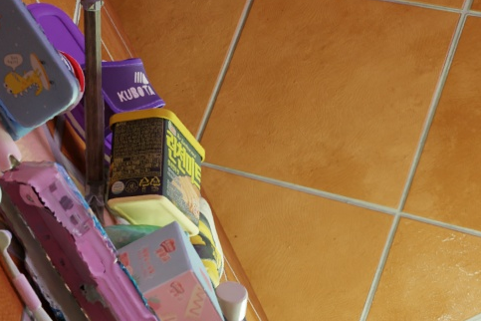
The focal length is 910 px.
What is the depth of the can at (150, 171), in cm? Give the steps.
Opposite edges: (158, 108), (158, 226)
Physical size across the view: about 12.9 cm
Size in the image = 226 - 108 = 118 px
Distance from the camera = focal length * physical size / size in the image = 910 * 12.9 / 118 = 99.5 cm
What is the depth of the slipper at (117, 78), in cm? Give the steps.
Opposite edges: (26, 4), (109, 155)
Physical size across the view: about 20.6 cm
Size in the image = sqrt((109 - 26)^2 + (155 - 4)^2) = 172 px
Distance from the camera = focal length * physical size / size in the image = 910 * 20.6 / 172 = 109.0 cm
